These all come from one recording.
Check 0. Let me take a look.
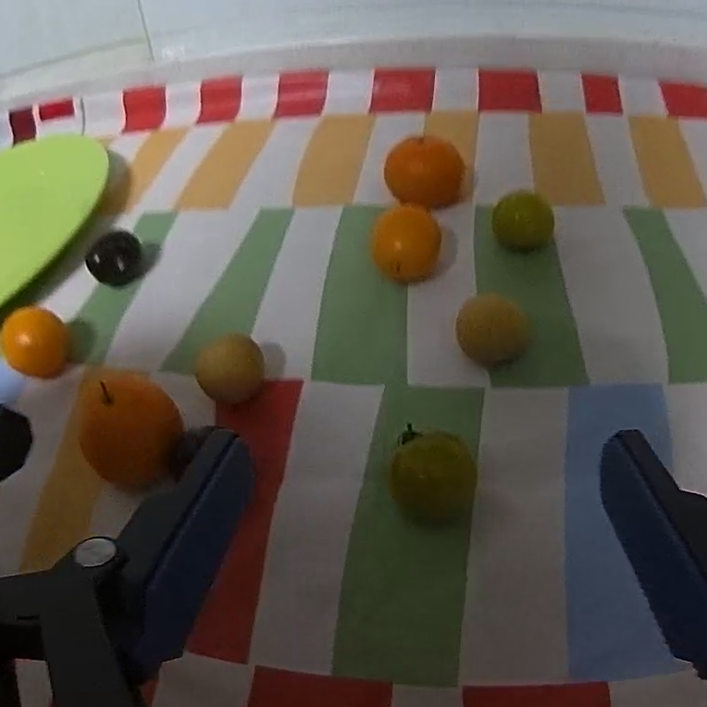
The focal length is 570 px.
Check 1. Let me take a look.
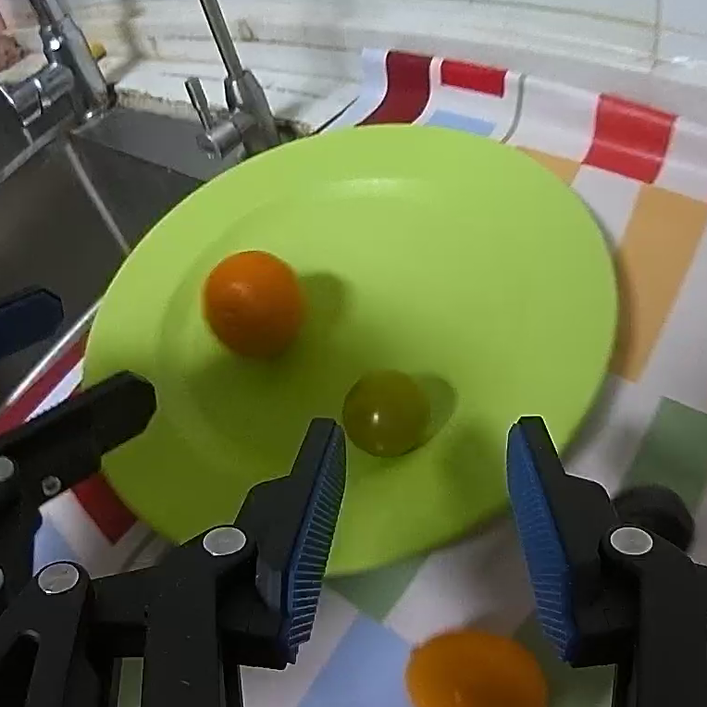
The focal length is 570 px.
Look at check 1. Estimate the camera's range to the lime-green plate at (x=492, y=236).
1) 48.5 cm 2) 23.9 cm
2

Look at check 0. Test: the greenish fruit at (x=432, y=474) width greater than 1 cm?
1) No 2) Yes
2

